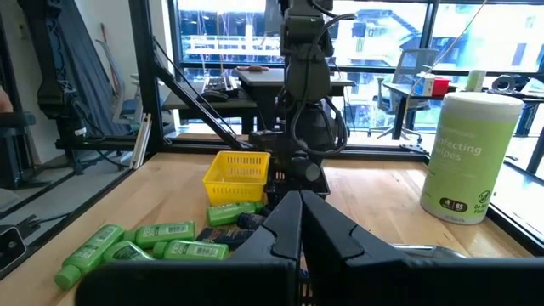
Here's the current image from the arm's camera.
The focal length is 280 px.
Operator: Which lateral direction should the green PERT bottle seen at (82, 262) be displaced in so that it is horizontally centred in the frame, the camera remaining stationary?
Robot: right
Operator: Left or right: which lateral move takes the gripper toward the cap seen at (69, 275)?
Robot: left
